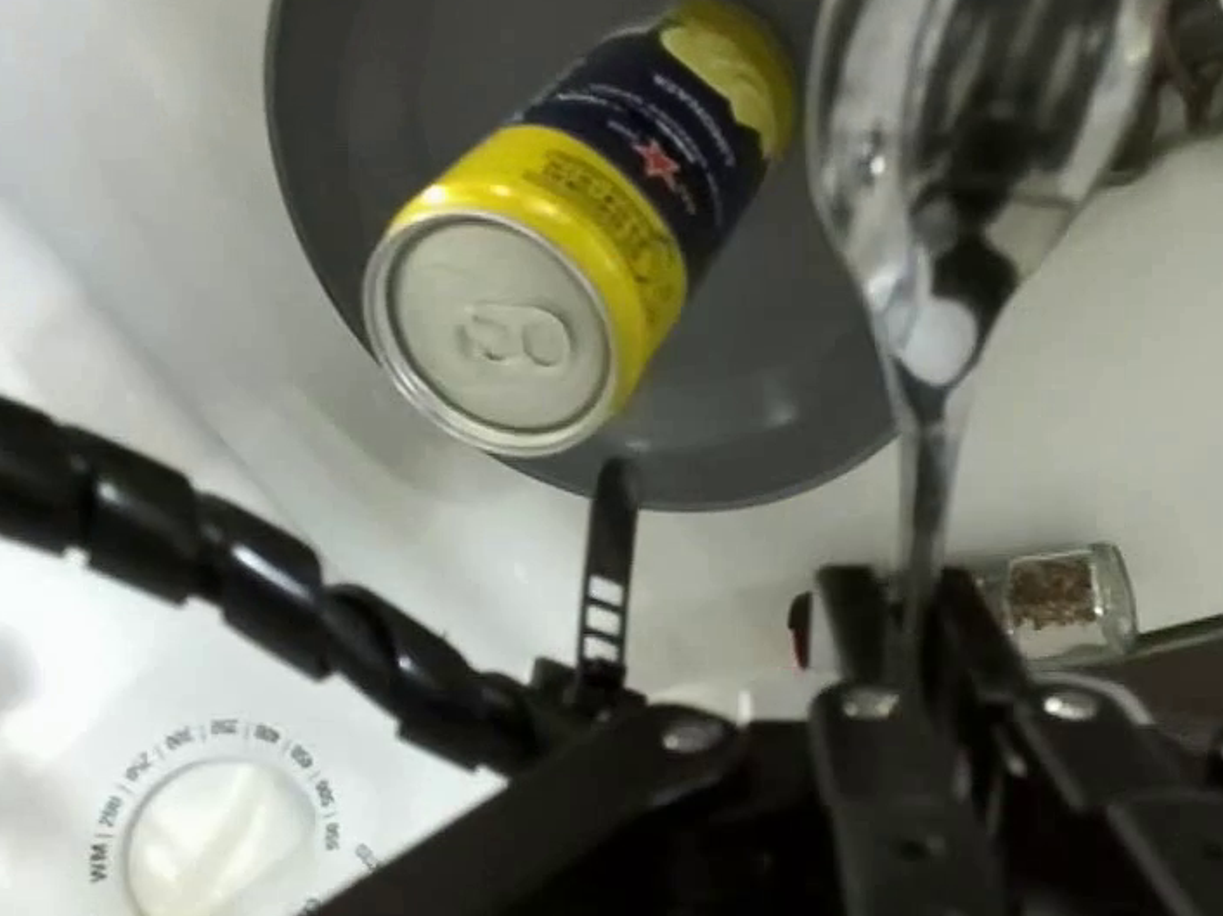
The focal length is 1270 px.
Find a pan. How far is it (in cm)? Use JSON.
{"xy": [809, 350], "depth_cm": 37.8}
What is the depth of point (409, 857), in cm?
9.9
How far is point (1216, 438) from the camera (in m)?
0.413
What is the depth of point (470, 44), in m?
0.359
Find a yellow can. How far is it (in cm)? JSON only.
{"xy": [601, 220], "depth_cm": 24.3}
